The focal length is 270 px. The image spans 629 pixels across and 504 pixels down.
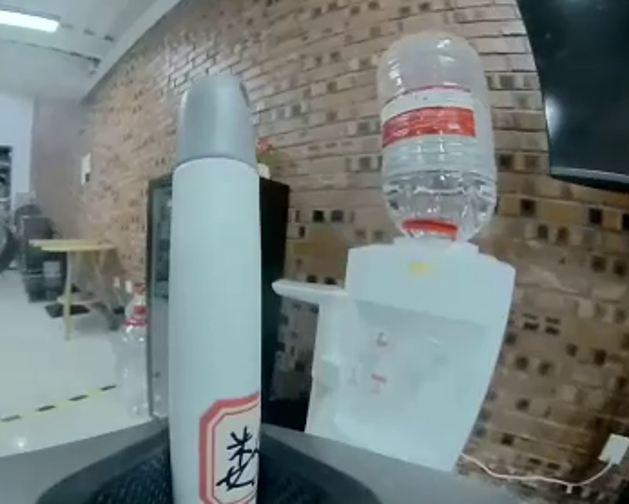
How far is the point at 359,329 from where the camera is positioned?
1.997ft

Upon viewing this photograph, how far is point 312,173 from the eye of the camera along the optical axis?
1.135 meters

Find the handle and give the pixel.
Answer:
(214, 361)

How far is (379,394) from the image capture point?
593 mm

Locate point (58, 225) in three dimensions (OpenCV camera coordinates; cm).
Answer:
(-365.3, -48.0, 283.3)

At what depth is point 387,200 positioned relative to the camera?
2.279 ft

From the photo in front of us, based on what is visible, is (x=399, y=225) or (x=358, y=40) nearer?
(x=399, y=225)

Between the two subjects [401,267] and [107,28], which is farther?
[107,28]

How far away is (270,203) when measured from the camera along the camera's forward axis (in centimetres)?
103.7

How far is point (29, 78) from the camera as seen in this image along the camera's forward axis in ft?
5.798

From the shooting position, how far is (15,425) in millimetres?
595

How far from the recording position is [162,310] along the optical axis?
37.09 inches

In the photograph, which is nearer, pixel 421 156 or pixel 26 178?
pixel 421 156

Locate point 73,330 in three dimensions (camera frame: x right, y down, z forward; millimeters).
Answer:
(-2012, 678, 1656)

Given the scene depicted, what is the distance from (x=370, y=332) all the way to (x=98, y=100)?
3354 millimetres

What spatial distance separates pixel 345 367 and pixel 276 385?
770mm

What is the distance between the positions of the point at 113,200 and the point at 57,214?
174.7cm

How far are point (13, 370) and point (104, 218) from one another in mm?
1670
